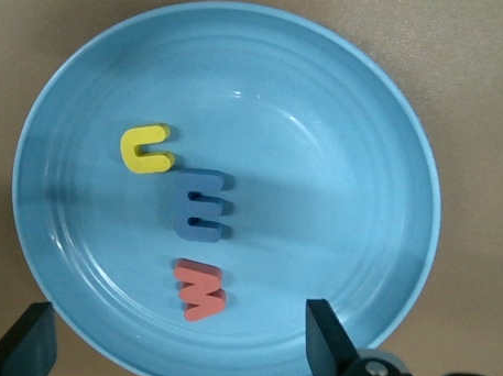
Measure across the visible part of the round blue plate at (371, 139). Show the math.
Real span ≈ 19.5 cm
Edges: (46, 297), (404, 97)
Apparent span = √((404 − 46)² + (297 − 97)²) = 410 px
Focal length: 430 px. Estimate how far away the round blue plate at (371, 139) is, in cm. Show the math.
Distance = focal length × real span / apparent span = 430 × 19.5 / 410 = 20.5 cm
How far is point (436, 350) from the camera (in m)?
0.226
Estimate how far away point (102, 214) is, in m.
0.225
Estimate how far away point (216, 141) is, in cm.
20.8
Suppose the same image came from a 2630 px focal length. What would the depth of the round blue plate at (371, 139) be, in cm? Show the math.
Distance = focal length × real span / apparent span = 2630 × 19.5 / 410 = 125.1 cm
